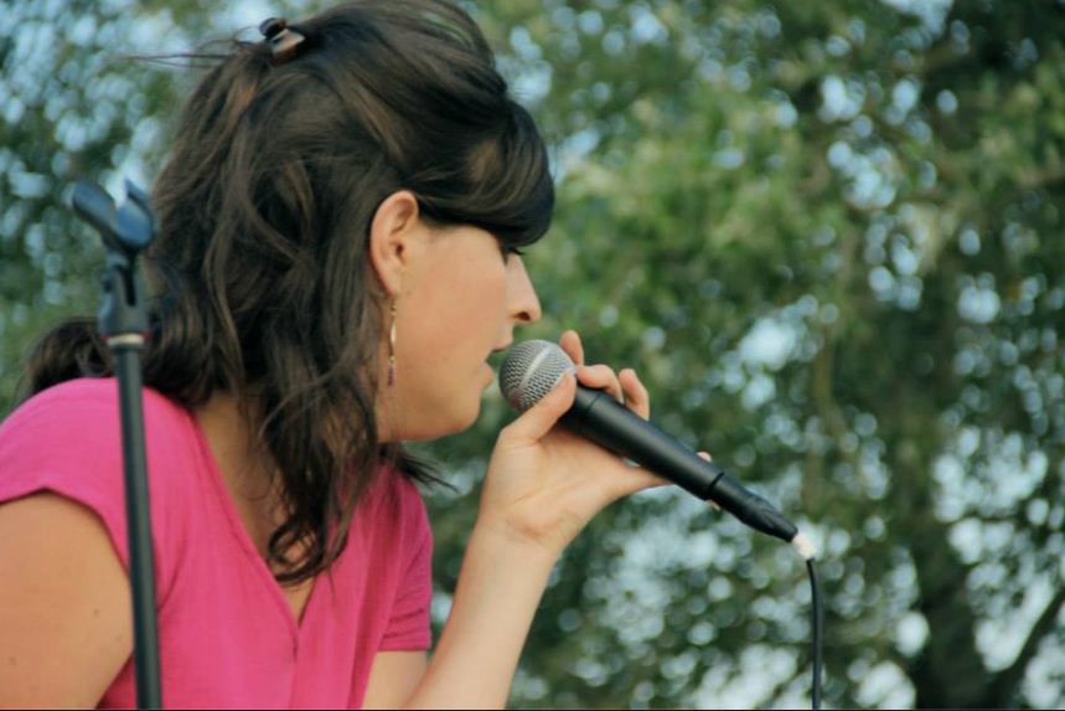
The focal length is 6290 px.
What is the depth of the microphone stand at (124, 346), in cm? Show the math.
Edges: (91, 182), (161, 707)
True size ≈ 31.2 cm
Apparent size = sqrt((161 - 91)^2 + (707 - 182)^2) = 530 px
Distance = focal length * true size / apparent size = 6290 * 31.2 / 530 = 370.3 cm
